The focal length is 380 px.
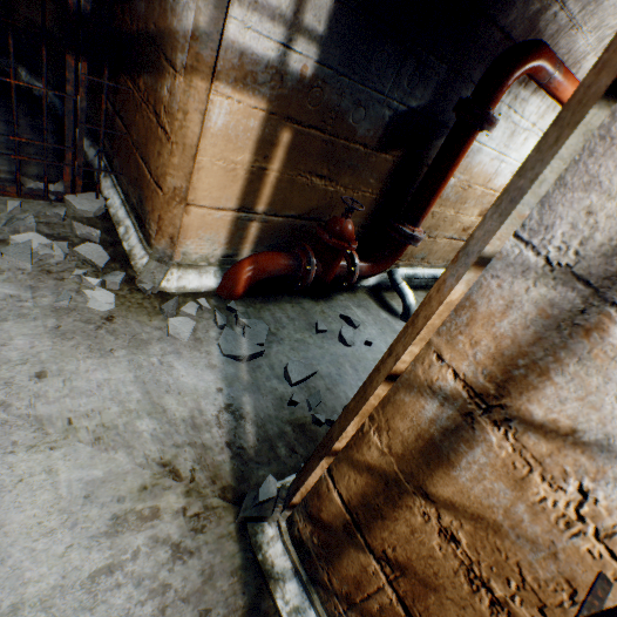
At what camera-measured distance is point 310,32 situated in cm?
210

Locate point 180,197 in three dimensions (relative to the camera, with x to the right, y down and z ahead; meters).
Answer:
(-0.77, -0.67, 2.39)

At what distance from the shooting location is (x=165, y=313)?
246 cm

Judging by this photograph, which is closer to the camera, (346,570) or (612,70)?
(612,70)

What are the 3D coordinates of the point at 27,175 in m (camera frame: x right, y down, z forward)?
(-2.14, -1.01, 3.10)

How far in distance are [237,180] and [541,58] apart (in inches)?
95.5

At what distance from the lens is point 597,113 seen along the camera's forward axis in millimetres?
660

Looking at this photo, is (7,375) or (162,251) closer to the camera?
(7,375)

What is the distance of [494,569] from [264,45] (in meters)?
2.40

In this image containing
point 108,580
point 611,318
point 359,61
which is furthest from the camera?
point 359,61

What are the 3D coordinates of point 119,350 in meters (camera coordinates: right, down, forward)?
(-1.04, 0.24, 2.15)

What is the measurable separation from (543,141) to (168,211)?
7.12 ft

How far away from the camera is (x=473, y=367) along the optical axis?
854 millimetres

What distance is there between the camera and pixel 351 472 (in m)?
1.20

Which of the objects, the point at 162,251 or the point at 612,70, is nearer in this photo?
the point at 612,70

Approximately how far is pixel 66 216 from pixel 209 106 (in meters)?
1.46

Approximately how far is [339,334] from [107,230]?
192 cm

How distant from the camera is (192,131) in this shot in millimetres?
2175

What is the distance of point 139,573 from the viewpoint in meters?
1.39

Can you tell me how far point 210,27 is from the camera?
191 centimetres

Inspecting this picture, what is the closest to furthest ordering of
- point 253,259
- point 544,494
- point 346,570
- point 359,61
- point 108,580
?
point 544,494 < point 346,570 < point 108,580 < point 359,61 < point 253,259

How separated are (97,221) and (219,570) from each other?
8.50 feet

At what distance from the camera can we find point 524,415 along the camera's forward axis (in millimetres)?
764
